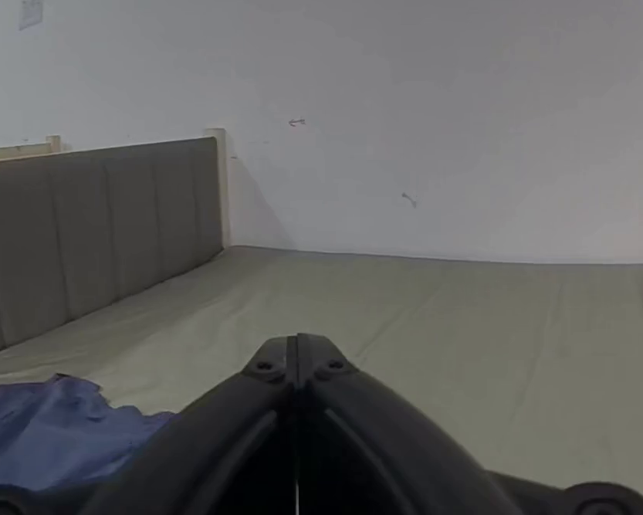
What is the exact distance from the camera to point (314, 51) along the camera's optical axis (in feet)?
3.805

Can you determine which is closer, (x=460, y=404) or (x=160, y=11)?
(x=460, y=404)

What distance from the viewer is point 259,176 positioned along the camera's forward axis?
1.345 meters

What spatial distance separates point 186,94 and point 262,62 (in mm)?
312

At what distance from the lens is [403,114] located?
3.719ft

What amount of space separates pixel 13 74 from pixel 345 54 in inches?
68.43

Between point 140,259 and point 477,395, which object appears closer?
point 477,395

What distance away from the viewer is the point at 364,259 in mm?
1233

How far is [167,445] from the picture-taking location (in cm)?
7.2

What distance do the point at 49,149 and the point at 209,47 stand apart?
876mm

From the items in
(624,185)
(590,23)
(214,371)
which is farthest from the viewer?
(624,185)

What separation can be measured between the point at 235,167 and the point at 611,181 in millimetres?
1119

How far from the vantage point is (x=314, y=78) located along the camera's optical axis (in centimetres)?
118.6

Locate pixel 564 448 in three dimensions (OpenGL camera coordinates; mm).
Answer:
(297, -250, -469)

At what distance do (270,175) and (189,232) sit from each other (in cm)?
31.1

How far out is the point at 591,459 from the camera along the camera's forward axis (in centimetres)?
44.0

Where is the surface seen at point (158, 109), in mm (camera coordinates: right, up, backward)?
(-580, 511, -1416)

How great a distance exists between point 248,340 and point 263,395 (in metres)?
0.733

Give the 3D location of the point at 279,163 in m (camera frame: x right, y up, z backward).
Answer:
(-0.129, 0.285, -1.309)

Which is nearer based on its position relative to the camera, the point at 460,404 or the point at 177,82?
the point at 460,404

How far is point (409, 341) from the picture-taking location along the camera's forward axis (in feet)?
2.556

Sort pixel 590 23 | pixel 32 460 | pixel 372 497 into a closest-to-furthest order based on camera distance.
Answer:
pixel 372 497 < pixel 32 460 < pixel 590 23

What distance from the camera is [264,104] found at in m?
1.268
